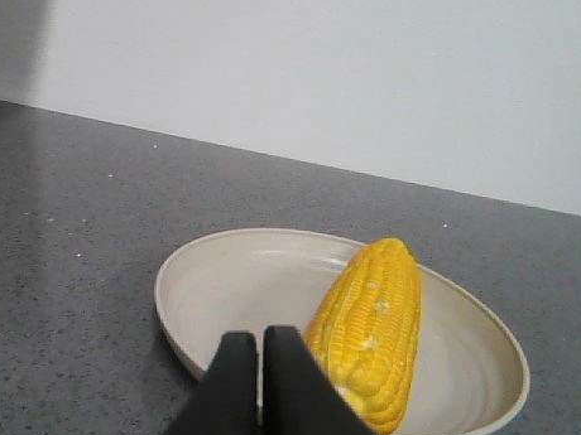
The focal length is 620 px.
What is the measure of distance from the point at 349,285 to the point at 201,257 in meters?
0.105

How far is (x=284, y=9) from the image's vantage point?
65.3cm

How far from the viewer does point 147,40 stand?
0.664 m

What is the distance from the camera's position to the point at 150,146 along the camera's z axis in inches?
25.07

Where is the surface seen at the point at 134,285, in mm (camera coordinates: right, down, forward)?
(-97, 43, 386)

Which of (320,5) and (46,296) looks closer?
(46,296)

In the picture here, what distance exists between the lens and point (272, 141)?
0.715 m

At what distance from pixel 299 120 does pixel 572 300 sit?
340mm

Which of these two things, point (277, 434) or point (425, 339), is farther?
point (425, 339)

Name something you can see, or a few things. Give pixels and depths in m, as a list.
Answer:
- corn [373, 327]: 0.314 m
- beige plate [233, 279]: 0.403 m

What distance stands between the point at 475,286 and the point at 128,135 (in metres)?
0.383

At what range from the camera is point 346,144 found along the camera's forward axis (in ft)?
2.360

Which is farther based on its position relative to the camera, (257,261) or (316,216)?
(316,216)

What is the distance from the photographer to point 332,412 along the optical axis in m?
0.085

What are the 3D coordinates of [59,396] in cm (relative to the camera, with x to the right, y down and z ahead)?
(-10.6, 8.3, 28.3)

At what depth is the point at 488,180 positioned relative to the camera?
715mm

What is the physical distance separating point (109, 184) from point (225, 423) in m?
0.477

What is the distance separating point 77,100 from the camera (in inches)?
27.39
